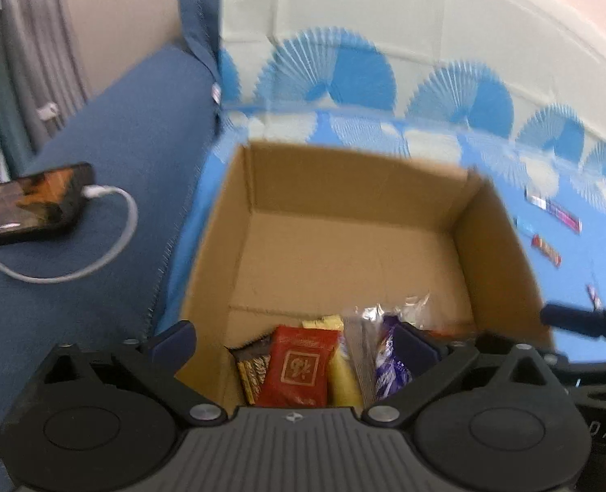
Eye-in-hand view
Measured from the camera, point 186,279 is 33.0 centimetres away.
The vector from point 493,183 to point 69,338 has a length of 40.5 centimetres.
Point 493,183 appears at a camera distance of 27.5 centimetres.
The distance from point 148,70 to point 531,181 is 73.6 centimetres.
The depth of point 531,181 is 48.5 centimetres.
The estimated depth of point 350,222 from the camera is 35.8 centimetres.
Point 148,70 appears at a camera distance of 37.3 centimetres.
